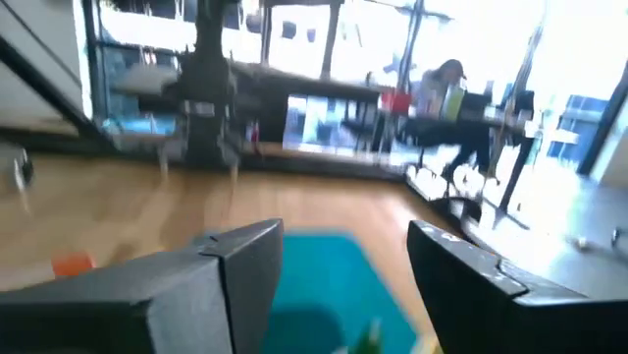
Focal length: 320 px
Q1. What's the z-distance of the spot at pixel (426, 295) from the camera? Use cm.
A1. I'd estimate 9.0 centimetres.

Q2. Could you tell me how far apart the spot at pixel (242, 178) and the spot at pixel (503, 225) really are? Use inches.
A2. Roughly 106.6 inches in a straight line.

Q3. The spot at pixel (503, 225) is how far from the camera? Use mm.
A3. Close to 2616 millimetres.

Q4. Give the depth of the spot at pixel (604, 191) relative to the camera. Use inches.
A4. The depth is 158.0 inches.

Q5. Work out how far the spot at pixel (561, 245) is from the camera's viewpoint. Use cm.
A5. Around 241.8 centimetres.

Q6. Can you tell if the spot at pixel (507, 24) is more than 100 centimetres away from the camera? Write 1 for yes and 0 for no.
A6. 1

